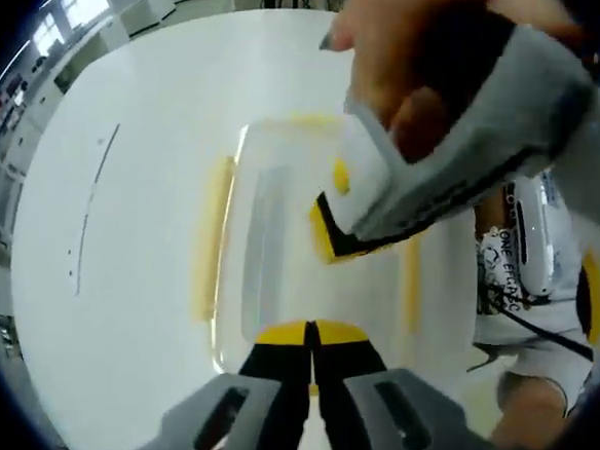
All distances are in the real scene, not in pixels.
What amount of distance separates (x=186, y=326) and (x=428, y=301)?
10.43 inches

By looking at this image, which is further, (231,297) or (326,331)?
(231,297)

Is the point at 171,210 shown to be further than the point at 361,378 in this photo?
Yes

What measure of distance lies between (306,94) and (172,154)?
7.88 inches

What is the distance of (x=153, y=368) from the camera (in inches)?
6.78

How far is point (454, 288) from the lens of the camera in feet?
0.67

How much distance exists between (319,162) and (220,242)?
0.14 metres

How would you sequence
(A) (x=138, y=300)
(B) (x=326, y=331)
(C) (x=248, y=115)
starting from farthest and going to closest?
(C) (x=248, y=115) → (A) (x=138, y=300) → (B) (x=326, y=331)

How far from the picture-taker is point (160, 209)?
21.9cm

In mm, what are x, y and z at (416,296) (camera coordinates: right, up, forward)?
(126, -78, 202)

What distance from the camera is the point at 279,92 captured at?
26.3 cm

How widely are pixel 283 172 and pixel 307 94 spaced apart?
132 mm

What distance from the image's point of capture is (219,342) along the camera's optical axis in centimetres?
18.7

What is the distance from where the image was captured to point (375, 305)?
200 millimetres

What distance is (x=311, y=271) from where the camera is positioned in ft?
0.68

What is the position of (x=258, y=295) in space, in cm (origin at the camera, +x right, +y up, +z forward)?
(-4.1, -6.8, 20.0)

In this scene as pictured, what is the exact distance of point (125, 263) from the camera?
202 millimetres

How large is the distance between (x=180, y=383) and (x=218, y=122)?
1.077 ft

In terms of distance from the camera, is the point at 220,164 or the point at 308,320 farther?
the point at 220,164

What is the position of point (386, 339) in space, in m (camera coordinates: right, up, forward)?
(0.090, -0.120, 0.191)

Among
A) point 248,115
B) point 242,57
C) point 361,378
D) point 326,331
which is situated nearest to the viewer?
point 361,378

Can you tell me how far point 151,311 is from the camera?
19.0 centimetres
